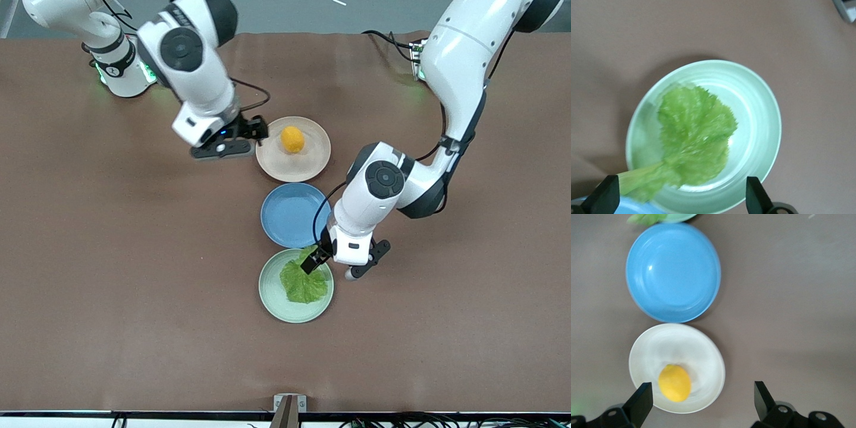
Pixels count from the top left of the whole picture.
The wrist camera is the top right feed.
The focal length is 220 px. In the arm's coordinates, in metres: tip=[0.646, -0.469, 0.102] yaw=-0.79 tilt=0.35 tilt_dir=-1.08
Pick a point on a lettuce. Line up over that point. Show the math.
Lettuce: pixel (695, 135)
Spot straight below the gripper: (661, 148)
Error right in the image ≈ 0.037 m
Error up in the image ≈ 0.014 m
Image right, in the arm's axes = (cos(yaw), sin(yaw)) = (cos(-0.79), sin(-0.79)) = (0.704, -0.710)
Image up, in the arm's axes = (-sin(yaw), cos(yaw)) = (0.710, 0.704)
Move = error right × image right + error up × image up = 0.037 × (0.704, -0.710) + 0.014 × (0.710, 0.704) = (0.036, -0.016) m
New position = tip + move = (0.646, -0.469) + (0.036, -0.016) = (0.682, -0.485) m
Distance to move = √(0.036² + (-0.016)²) = 0.039 m
Lined up before moving (within 0.02 m)? 0.039 ≥ 0.02, so no
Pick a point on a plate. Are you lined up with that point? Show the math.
Plate: pixel (761, 110)
Spot straight below the gripper: (661, 148)
Error right in the image ≈ 0.131 m
Error up in the image ≈ 0.034 m
Image right, in the arm's axes = (cos(yaw), sin(yaw)) = (cos(-0.79), sin(-0.79)) = (0.704, -0.710)
Image up, in the arm's axes = (-sin(yaw), cos(yaw)) = (0.710, 0.704)
Move = error right × image right + error up × image up = 0.131 × (0.704, -0.710) + 0.034 × (0.710, 0.704) = (0.116, -0.069) m
New position = tip + move = (0.646, -0.469) + (0.116, -0.069) = (0.762, -0.538) m
Distance to move = √(0.116² + (-0.069)²) = 0.135 m
Lined up (within 0.02 m)? 0.135 ≥ 0.02, so no
